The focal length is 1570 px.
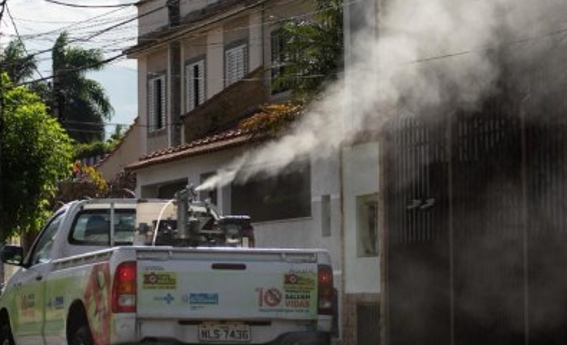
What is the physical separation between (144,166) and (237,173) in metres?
4.66

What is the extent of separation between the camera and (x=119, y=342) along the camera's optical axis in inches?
535

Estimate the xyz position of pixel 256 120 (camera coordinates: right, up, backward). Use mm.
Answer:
(-443, 850, -25535)

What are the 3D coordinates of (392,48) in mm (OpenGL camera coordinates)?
(1577, 1794, -22704)

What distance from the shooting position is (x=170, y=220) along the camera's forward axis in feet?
50.6

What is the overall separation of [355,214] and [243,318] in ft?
32.0

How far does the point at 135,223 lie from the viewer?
16.6 metres

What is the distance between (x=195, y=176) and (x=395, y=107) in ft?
27.9

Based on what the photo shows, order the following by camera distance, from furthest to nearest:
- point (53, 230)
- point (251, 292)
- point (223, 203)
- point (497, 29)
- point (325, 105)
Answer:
1. point (223, 203)
2. point (325, 105)
3. point (497, 29)
4. point (53, 230)
5. point (251, 292)

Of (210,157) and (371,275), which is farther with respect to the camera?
(210,157)

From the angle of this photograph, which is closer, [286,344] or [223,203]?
[286,344]

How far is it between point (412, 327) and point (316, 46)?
6.82 m

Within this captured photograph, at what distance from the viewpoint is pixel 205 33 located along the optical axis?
121ft

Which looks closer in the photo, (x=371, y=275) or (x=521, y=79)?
(x=521, y=79)

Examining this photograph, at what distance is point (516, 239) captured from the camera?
738 inches

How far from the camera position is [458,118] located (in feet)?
65.9

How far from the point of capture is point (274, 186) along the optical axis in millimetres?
27767

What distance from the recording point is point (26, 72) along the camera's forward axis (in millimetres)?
67269

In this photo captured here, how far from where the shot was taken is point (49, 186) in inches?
1242

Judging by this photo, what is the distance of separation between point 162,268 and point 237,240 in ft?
6.48

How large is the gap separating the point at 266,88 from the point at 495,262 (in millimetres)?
14353

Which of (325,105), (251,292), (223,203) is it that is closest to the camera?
(251,292)

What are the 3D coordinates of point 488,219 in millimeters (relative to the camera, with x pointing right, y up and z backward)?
(2518, -572, -19324)
